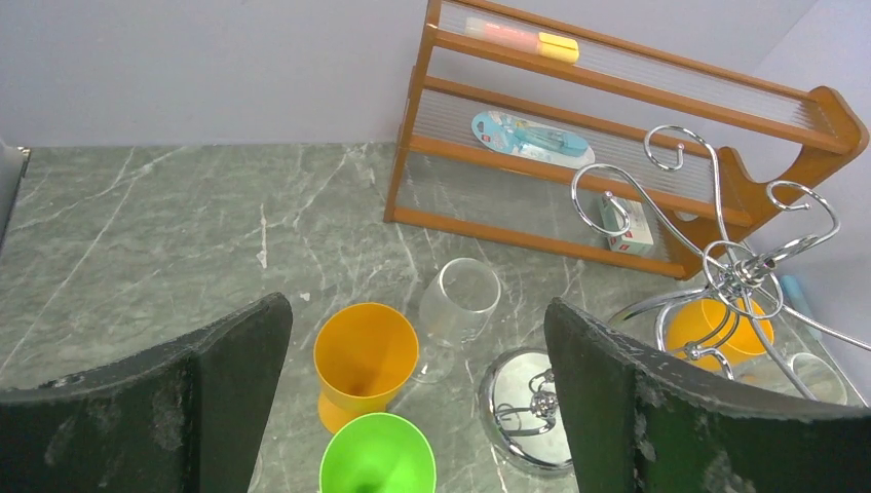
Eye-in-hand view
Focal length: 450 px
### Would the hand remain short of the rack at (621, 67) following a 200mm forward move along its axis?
yes

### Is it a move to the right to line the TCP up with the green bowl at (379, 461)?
no

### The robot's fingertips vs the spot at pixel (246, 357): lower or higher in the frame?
higher

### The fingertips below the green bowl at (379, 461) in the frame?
no

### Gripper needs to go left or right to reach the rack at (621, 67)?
right

